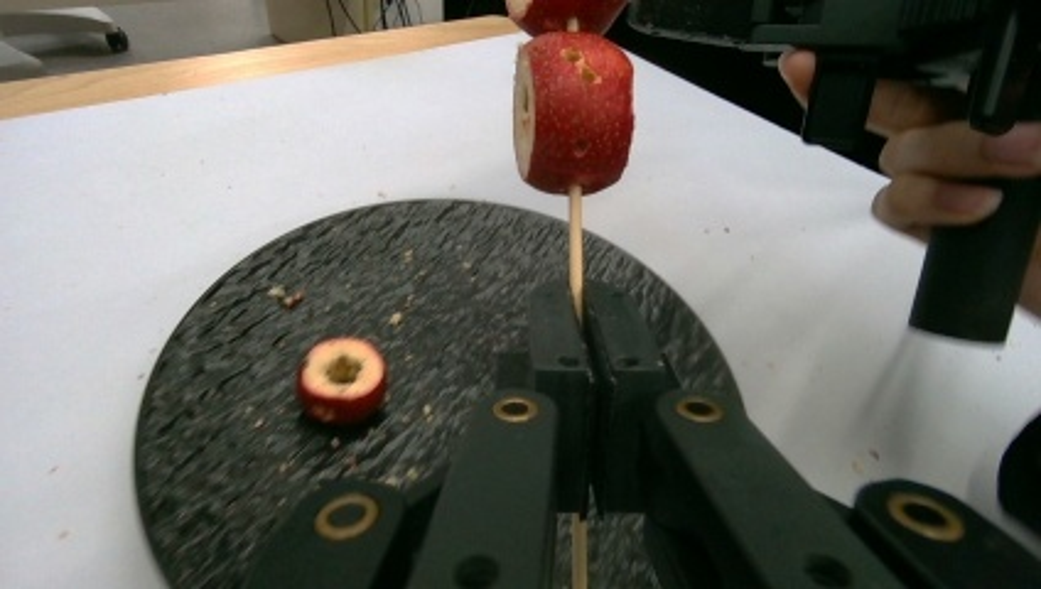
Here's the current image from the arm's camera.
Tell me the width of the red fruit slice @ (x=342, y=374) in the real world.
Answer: About 28mm.
